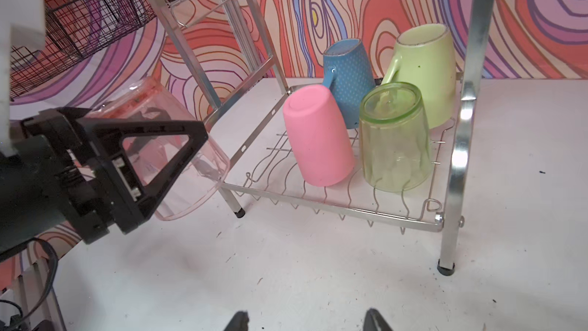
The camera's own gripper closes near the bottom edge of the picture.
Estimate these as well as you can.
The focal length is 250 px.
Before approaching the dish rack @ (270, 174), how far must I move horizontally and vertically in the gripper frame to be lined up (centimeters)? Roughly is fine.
The sideways and vertical offset from the gripper's axis to the dish rack @ (270, 174) is 6cm to the left and 11cm down.
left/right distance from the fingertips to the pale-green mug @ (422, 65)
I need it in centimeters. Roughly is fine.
For the pale-green mug @ (422, 65): 15cm to the right.
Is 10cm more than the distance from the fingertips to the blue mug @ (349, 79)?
no
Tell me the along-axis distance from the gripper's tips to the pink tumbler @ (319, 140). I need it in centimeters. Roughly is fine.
About 21cm, forward only.
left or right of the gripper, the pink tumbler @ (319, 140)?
For the pink tumbler @ (319, 140), it's right.
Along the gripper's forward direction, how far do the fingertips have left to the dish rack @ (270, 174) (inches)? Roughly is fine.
Approx. 14in.
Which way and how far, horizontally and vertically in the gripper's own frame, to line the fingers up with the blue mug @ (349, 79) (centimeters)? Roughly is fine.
Aligning the claw with the blue mug @ (349, 79) in the gripper's frame takes 7cm to the right and 5cm up.
